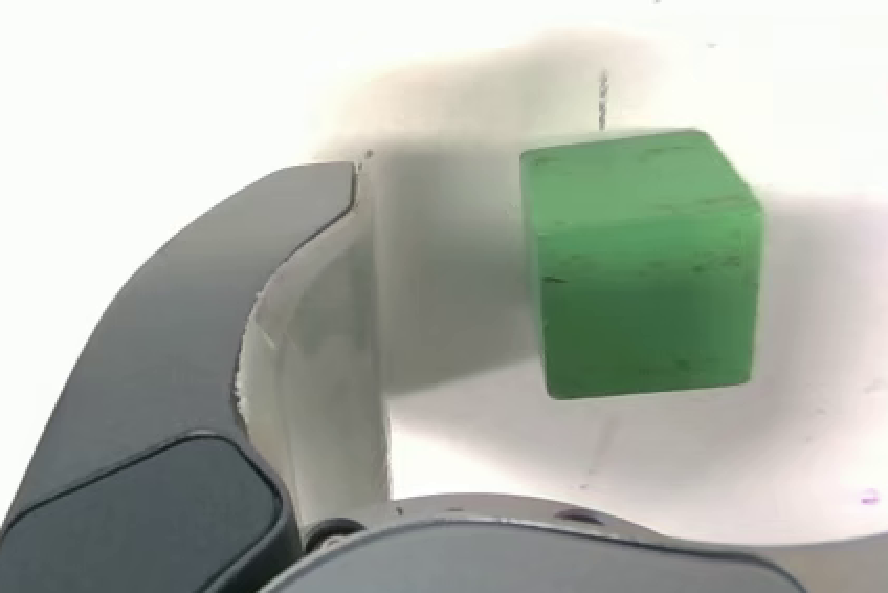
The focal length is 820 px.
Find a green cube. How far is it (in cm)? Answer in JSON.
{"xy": [641, 260], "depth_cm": 14.8}
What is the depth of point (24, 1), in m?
0.177
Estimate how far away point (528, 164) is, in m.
0.172
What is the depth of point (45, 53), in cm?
18.2
